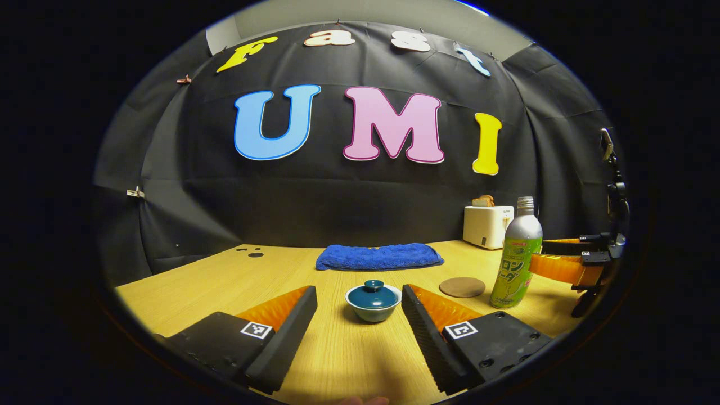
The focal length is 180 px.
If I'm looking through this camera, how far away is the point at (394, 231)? 0.621 metres.
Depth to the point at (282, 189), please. 0.572 metres.
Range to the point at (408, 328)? 0.184 metres.
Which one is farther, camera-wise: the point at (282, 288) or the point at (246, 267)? The point at (246, 267).
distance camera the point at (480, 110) 0.536 metres.
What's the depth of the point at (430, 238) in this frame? 0.638 metres.
